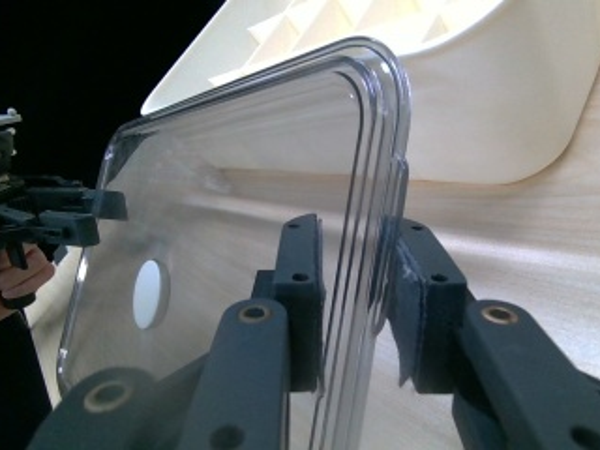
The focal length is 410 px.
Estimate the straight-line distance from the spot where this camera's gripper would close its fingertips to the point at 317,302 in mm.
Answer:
36

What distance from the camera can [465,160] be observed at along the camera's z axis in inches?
6.31

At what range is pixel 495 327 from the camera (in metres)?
0.067

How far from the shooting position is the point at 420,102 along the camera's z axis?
14.1 centimetres

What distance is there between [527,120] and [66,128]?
1181mm

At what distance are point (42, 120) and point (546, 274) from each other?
47.92 inches

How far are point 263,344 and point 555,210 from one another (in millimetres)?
133

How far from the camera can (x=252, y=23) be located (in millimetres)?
372

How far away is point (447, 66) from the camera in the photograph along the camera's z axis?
4.74 inches

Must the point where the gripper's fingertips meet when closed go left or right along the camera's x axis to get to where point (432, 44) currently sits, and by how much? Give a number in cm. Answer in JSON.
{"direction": "right", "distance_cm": 2.5}

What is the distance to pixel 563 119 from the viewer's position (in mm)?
144

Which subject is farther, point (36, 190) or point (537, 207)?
point (36, 190)

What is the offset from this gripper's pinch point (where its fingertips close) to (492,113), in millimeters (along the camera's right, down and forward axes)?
(51, -44, 22)

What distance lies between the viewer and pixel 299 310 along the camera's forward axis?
0.254 feet

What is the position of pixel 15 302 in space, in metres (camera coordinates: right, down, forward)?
(-0.243, 0.067, 0.357)

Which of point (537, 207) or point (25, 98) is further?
point (25, 98)

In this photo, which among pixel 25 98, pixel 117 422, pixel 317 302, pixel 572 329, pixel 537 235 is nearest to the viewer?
pixel 117 422

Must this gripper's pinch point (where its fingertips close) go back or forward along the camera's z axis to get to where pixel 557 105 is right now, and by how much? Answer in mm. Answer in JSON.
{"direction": "forward", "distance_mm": 27}

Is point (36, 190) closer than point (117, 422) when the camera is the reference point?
No

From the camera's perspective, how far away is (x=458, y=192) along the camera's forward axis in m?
0.180

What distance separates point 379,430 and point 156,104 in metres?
0.292

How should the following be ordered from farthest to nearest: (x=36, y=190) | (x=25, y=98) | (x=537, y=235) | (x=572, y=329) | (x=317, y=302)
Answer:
(x=25, y=98)
(x=36, y=190)
(x=537, y=235)
(x=572, y=329)
(x=317, y=302)

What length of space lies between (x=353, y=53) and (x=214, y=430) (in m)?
0.103

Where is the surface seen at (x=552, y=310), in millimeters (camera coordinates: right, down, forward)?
(82, 28, 128)

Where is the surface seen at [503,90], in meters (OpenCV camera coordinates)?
(0.065, -0.043, 0.127)

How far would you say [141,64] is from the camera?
3.604ft

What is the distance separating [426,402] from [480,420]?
3.08 inches
